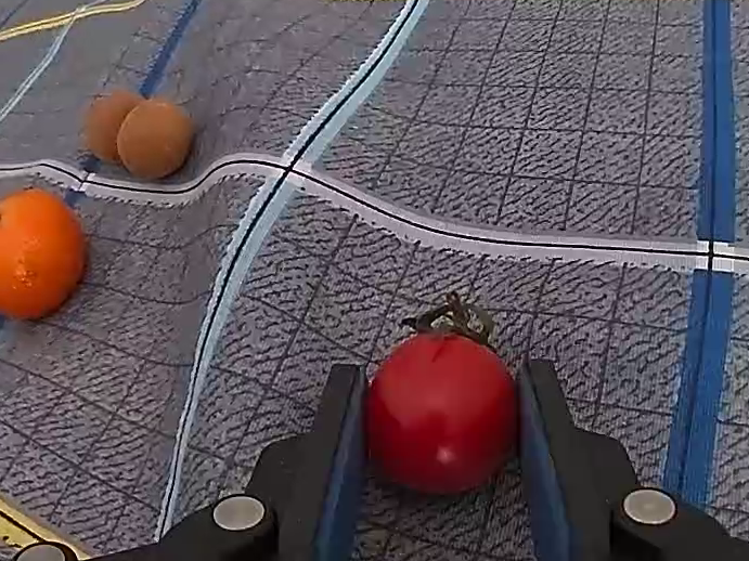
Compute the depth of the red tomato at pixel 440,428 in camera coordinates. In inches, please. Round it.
4 inches.
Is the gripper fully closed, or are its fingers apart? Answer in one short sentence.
The gripper's fingers are apart, with a tomato between them.
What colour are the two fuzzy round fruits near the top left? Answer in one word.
Brown
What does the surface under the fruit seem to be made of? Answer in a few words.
Woven checked fabric
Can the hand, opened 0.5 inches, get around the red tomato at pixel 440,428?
No.
